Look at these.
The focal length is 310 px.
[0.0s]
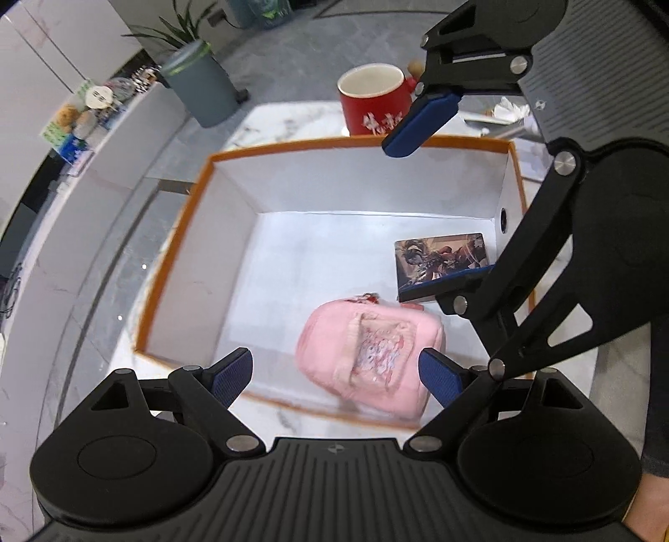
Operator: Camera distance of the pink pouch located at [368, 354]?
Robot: around 20.9cm
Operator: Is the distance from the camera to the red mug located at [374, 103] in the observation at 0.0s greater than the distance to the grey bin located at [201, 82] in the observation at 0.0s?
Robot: no
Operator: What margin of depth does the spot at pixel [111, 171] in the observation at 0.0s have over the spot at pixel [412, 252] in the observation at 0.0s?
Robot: around 75.8cm
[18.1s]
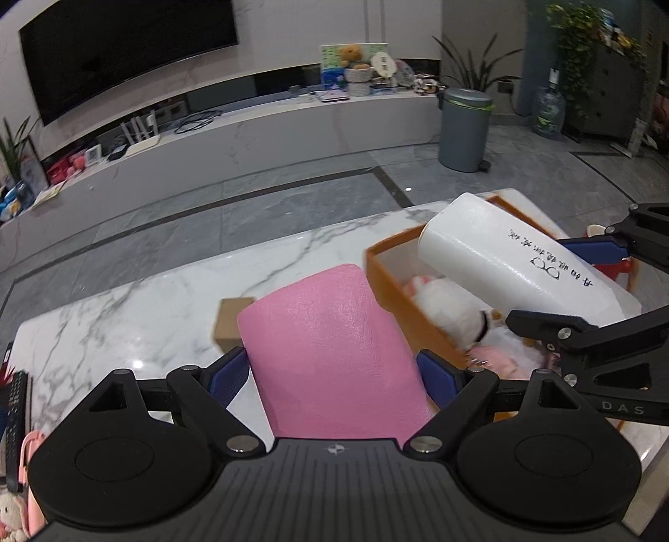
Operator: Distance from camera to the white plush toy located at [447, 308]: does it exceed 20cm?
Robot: yes
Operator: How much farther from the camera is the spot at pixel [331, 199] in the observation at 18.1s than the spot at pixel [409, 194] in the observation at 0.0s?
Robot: 91.7cm
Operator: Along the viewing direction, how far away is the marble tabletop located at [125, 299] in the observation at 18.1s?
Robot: around 39.9cm
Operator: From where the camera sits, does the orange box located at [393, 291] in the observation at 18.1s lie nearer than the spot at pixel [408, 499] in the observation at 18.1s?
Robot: no
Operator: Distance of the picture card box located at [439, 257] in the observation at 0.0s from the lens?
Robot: around 24.2cm
